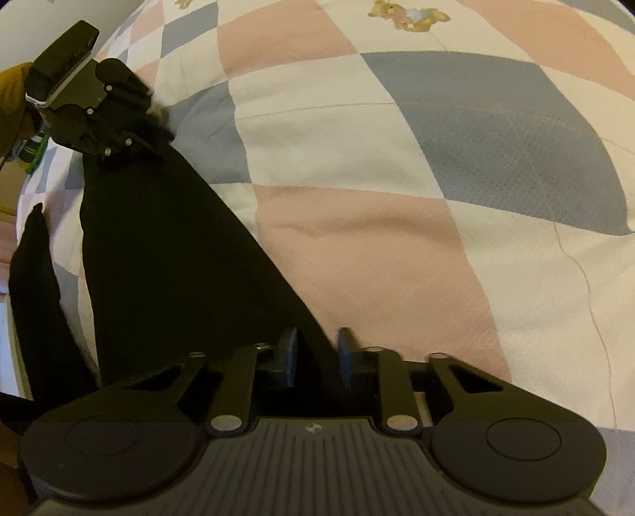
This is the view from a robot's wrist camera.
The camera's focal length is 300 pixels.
[request] Camera distance of pixel <309, 231>? (Unit: m) Leave out the unit.
[reply] 0.174
[request] Could you work out the distance between pixel <289, 19> and pixel <79, 218>? (Unit: m) Leave out the unit.
[reply] 0.326
[request] Pixel <504, 147> — depth? (Unit: m) Leave out the unit.
[reply] 0.136
[request] Which one's further back, pixel <226, 162> or pixel <139, 103>?
[reply] pixel <139, 103>
[request] need distance pixel <139, 103> to pixel <309, 231>
(Unit: m) Leave out the unit.
[reply] 0.283
